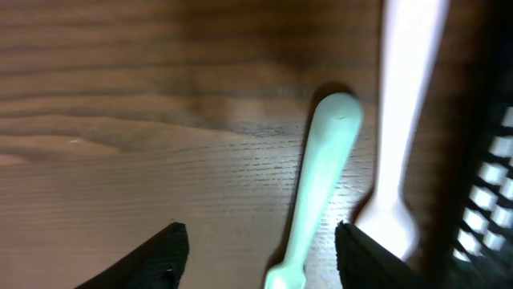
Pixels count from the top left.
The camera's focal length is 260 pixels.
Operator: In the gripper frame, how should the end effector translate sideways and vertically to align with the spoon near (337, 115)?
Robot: right by 1.5 in; up by 1.3 in
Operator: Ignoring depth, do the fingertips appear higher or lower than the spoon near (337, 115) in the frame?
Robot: lower
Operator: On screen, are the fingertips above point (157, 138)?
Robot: no
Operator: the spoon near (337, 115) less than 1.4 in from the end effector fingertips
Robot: no
